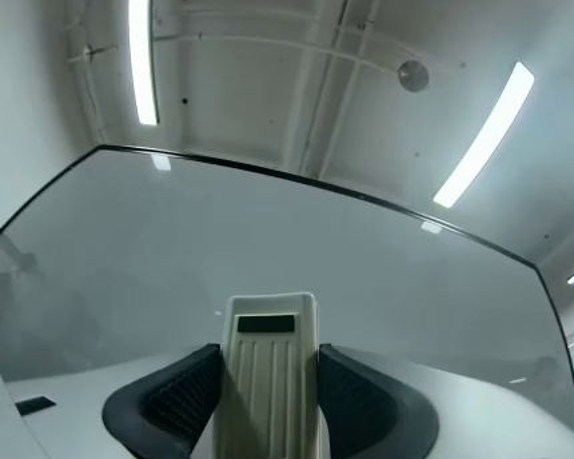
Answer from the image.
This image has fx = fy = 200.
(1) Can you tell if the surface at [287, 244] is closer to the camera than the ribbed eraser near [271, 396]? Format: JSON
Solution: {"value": false}
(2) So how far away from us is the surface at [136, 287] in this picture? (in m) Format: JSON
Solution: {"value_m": 0.183}
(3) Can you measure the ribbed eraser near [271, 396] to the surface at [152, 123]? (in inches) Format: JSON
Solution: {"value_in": 80.8}
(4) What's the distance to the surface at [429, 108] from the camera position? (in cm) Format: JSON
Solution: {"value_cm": 161.3}
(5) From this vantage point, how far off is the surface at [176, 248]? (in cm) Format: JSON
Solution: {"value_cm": 22.6}
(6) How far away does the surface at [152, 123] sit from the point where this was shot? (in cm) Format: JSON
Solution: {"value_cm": 144.6}
